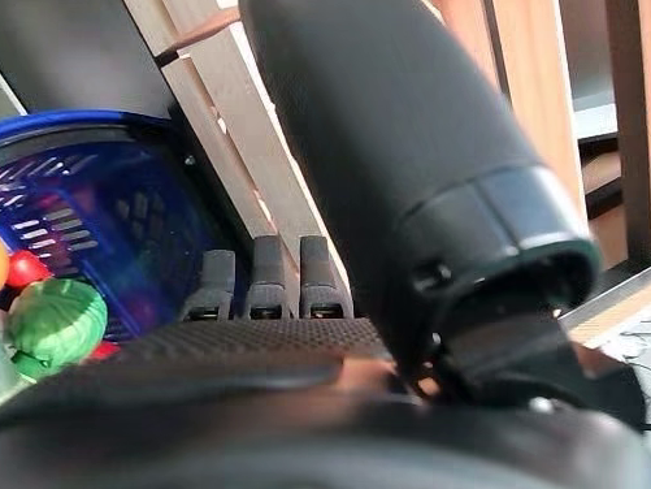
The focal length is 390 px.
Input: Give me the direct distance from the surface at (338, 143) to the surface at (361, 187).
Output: 0.9 cm
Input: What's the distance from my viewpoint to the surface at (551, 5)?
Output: 40.0 cm
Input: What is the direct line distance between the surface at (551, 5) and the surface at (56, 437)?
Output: 51.6 cm
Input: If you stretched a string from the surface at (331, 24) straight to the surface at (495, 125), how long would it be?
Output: 3.4 cm
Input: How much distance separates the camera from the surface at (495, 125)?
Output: 6.1 cm
